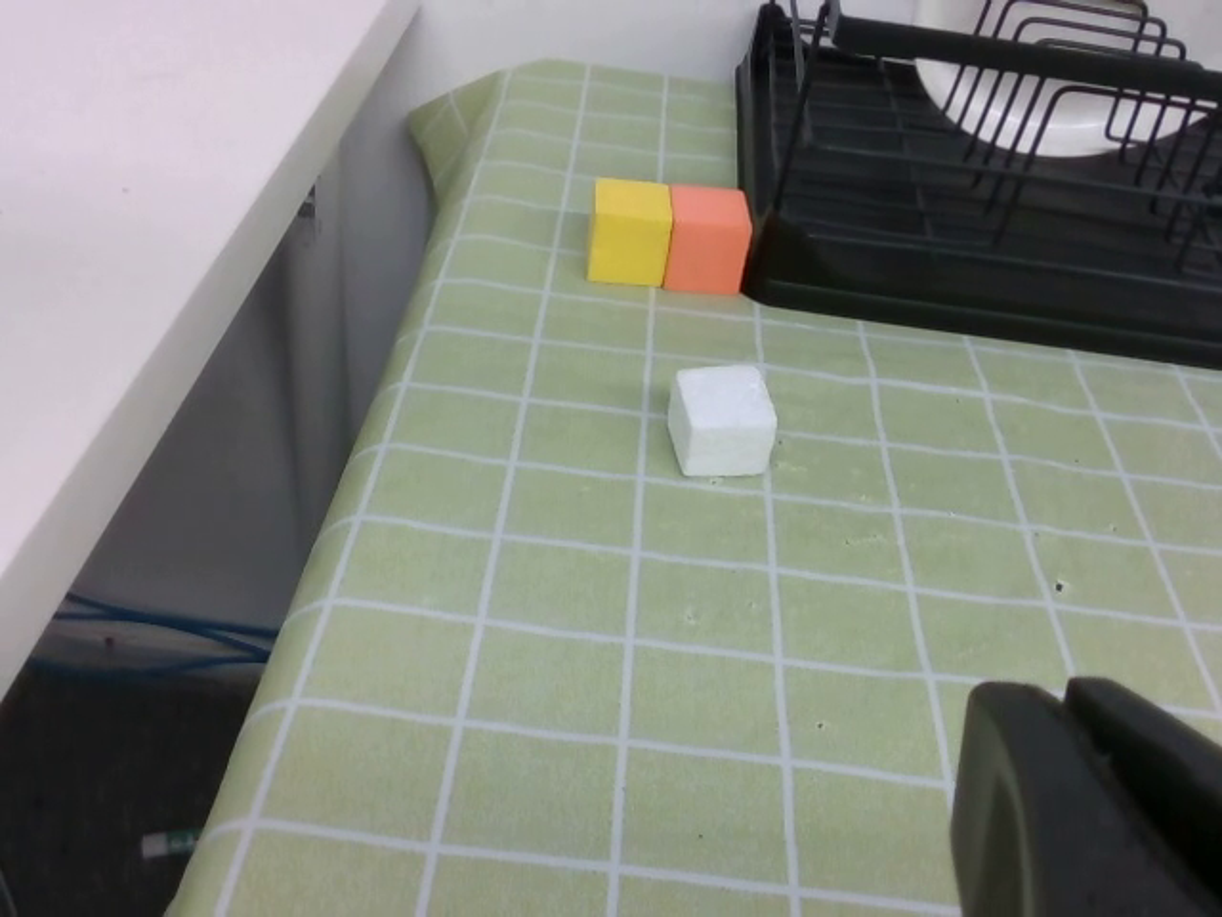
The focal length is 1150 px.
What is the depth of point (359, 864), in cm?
29.6
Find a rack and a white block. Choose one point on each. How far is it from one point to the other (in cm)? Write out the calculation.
Rack: pixel (902, 218), depth: about 56.4 cm
White block: pixel (718, 419), depth: about 41.6 cm
Difference in the image plane: about 14.7 cm
Depth difference = 56.4 - 41.6 = 14.8 cm
Total distance = sqrt(difference in the image plane^2 + depth difference^2) = sqrt(14.7^2 + 14.8^2) = 20.9 cm
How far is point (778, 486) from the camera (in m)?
0.430
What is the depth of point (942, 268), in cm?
52.2
